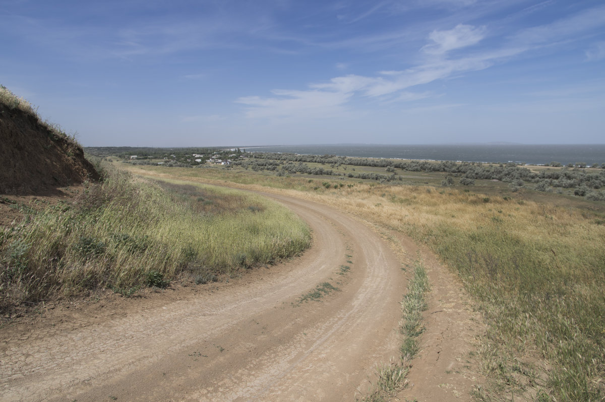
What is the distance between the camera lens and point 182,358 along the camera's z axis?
4.20m

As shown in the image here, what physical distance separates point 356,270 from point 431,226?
29.2 feet

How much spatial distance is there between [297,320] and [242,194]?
1880 centimetres

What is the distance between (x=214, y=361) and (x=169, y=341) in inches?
36.0

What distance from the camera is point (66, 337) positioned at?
425 cm

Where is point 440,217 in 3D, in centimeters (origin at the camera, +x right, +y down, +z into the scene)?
(963, 114, 1927)

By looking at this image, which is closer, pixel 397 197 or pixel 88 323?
pixel 88 323

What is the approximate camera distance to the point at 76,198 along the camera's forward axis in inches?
348

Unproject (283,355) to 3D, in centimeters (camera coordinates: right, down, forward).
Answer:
(-32, 261, 466)

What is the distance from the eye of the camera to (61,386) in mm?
3361

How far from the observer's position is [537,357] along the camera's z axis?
459 centimetres

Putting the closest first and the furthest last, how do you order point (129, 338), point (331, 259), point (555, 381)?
point (555, 381), point (129, 338), point (331, 259)

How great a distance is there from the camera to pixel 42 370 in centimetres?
356

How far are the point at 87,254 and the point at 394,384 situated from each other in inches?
254

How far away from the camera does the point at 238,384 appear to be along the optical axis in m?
3.89

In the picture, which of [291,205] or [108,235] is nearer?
[108,235]

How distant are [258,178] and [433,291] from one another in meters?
35.6

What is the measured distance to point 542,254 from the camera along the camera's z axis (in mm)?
10391

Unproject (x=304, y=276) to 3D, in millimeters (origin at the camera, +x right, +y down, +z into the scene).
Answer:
(71, 2376, 8641)

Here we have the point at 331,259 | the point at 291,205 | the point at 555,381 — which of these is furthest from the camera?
the point at 291,205

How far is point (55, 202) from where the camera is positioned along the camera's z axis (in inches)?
324

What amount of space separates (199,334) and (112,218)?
505 centimetres

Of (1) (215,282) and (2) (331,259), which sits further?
(2) (331,259)
